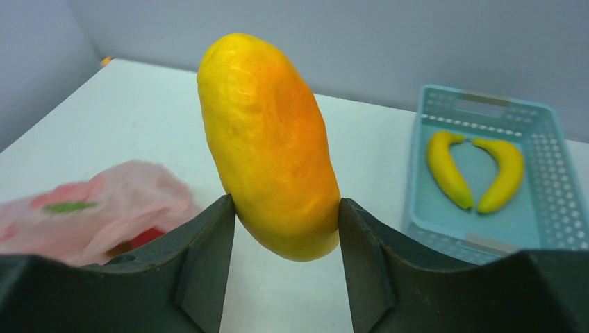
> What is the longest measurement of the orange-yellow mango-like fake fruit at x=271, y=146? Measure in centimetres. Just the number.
11.0
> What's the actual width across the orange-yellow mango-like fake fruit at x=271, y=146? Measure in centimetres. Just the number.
5.1
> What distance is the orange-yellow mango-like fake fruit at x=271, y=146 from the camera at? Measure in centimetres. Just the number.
12.2
